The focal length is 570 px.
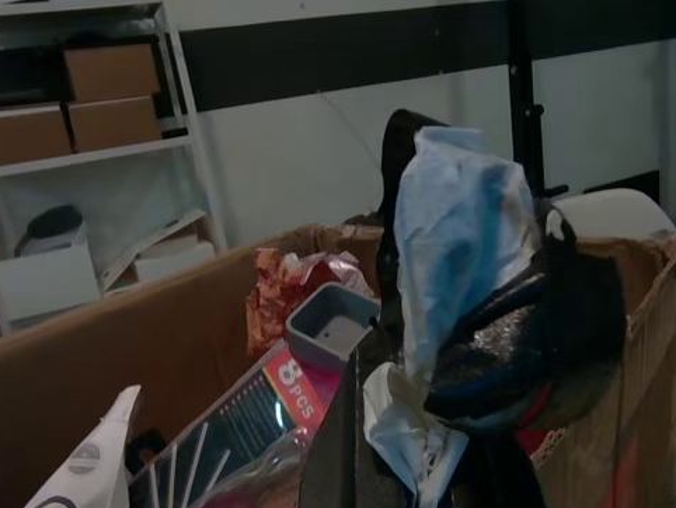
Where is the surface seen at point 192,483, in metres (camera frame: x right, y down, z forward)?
(-0.066, 0.104, 0.254)

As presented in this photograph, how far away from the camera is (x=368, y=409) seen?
0.076 metres

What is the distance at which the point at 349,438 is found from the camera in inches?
2.86

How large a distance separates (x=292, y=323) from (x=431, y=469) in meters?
0.255

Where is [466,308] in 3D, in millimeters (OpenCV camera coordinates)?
(16, 7, 69)

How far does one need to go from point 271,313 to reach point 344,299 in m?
0.077

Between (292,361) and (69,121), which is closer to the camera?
(292,361)

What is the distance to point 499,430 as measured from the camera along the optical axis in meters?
0.067

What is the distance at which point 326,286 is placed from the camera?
13.52 inches

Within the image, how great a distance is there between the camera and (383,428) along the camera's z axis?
0.072 m

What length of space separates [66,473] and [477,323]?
0.265 metres

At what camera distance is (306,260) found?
37.1 centimetres

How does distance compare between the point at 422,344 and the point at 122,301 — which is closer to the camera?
the point at 422,344

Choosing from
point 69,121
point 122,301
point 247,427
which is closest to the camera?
point 247,427

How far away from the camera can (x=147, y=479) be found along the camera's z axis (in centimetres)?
27.1

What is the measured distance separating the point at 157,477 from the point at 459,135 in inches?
9.63

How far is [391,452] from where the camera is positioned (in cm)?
7.1

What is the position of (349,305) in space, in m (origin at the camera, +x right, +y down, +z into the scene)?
(0.007, 0.031, 0.344)

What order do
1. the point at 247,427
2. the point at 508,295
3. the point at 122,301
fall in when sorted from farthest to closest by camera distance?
the point at 122,301, the point at 247,427, the point at 508,295

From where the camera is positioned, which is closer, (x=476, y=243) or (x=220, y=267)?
(x=476, y=243)

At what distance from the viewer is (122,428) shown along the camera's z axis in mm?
280
